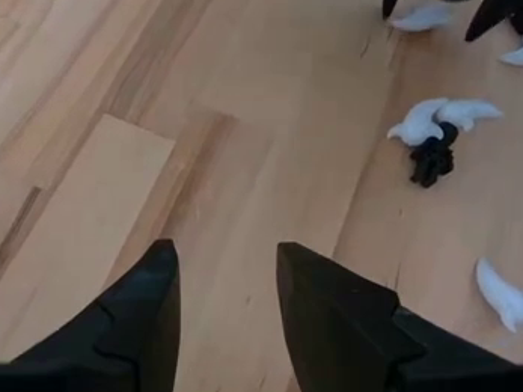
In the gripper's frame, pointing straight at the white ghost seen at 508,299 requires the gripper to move down.
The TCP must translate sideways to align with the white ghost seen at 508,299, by 0.133 metres to the right.
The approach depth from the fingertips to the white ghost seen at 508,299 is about 0.094 metres.
